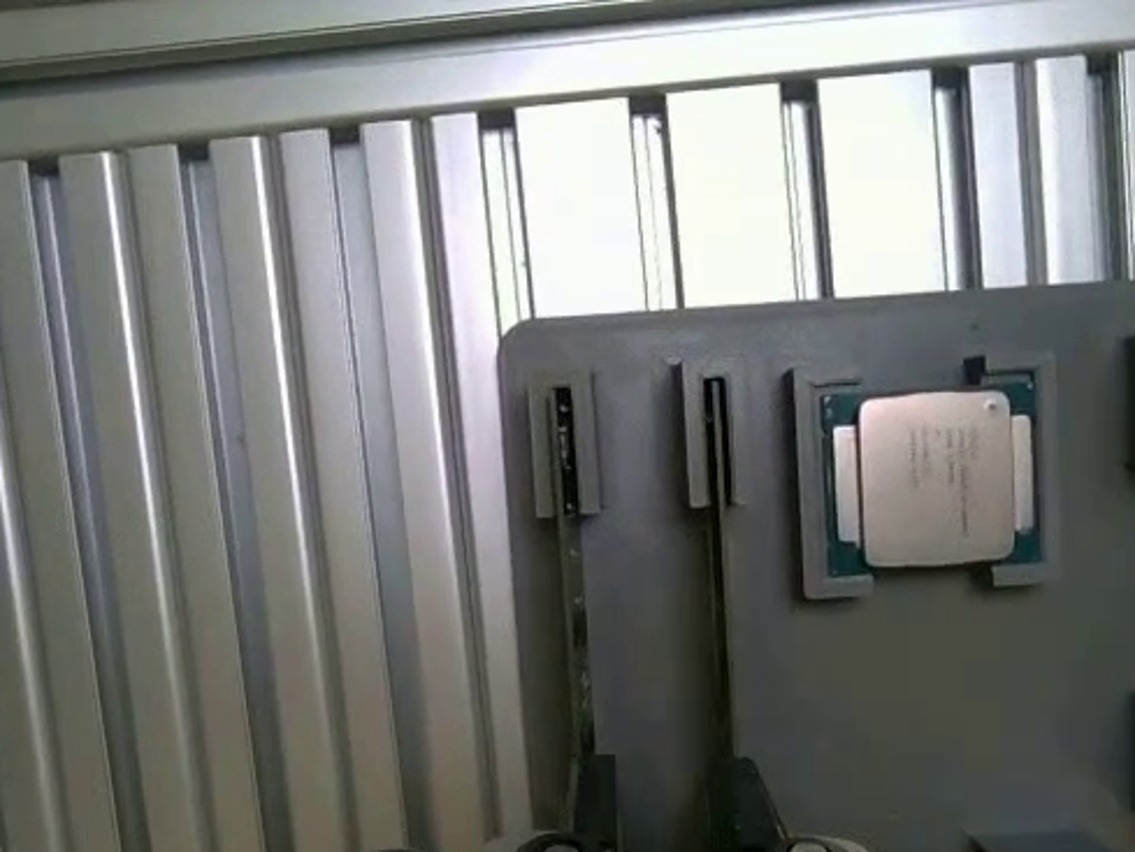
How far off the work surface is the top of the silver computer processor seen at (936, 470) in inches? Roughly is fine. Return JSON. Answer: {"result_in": 1}
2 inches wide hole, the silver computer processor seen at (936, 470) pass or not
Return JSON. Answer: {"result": true}
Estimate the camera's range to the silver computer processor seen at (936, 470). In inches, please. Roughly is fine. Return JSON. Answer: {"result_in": 9}
